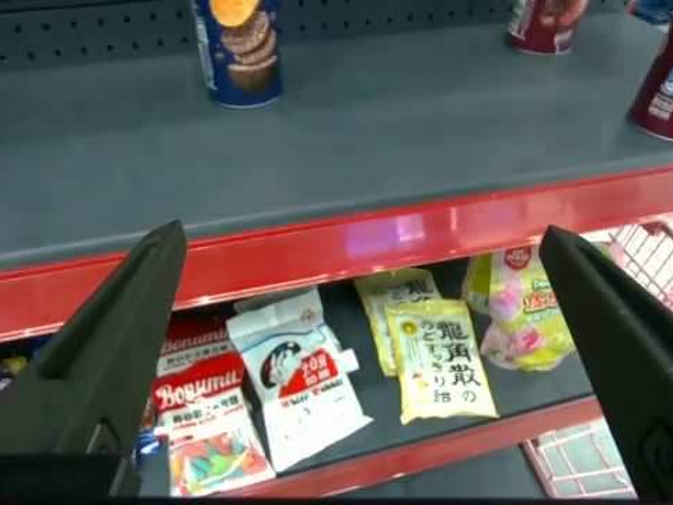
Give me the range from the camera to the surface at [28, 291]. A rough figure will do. 26 cm
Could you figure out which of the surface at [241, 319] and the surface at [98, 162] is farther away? the surface at [241, 319]
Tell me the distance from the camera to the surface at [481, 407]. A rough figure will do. 63 cm
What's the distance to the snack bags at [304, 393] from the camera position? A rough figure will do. 61 cm
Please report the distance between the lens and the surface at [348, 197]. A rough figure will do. 29 cm
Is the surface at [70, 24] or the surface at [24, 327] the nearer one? the surface at [24, 327]
